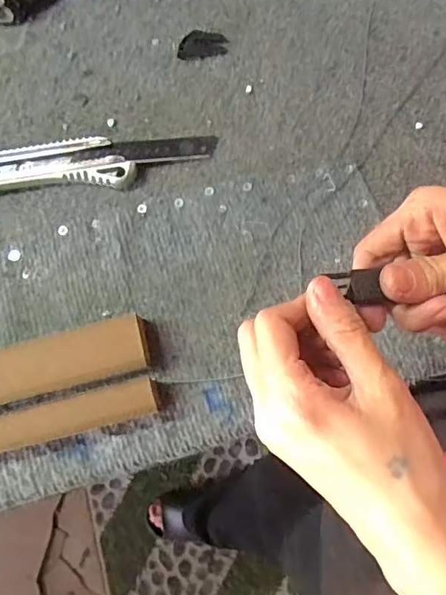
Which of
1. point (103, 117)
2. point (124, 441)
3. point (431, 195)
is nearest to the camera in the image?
point (431, 195)

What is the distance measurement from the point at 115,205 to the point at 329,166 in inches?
6.19

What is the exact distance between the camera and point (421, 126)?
37.8 centimetres

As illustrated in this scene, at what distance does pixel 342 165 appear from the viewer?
376 millimetres

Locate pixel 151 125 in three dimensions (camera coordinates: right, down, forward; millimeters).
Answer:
(-52, -127, 391)

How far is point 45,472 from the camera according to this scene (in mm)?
346

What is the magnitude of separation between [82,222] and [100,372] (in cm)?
11.2

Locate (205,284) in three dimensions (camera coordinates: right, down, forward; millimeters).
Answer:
(-11, -9, 365)

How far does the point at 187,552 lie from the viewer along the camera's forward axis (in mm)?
1181

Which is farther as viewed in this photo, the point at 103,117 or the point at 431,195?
the point at 103,117

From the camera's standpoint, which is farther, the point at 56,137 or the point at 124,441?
the point at 56,137

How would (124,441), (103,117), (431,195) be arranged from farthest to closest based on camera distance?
1. (103,117)
2. (124,441)
3. (431,195)

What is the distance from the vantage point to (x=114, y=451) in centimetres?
34.6

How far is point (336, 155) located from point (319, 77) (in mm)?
62

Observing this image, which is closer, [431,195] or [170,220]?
[431,195]

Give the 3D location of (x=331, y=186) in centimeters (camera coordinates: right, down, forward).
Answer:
(7.9, -8.1, 37.3)

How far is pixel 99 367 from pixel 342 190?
205 millimetres

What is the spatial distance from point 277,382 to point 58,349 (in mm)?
182

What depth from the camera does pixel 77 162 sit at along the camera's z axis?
14.90 inches

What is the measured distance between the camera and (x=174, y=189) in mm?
384

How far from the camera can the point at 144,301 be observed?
36.5 centimetres

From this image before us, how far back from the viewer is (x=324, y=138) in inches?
14.98

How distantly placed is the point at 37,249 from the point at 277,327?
0.23 metres
